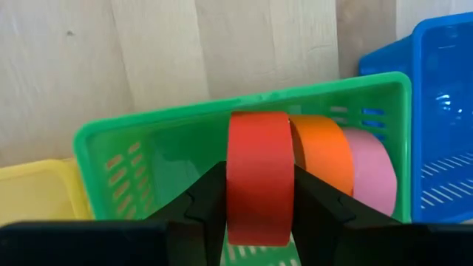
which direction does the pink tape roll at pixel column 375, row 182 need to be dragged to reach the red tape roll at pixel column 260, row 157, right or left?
Left.
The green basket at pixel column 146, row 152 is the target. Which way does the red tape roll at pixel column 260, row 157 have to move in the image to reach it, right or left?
Left.
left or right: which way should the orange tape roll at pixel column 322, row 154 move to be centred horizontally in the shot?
Left.
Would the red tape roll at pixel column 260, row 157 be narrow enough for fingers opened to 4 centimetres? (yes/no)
Yes.
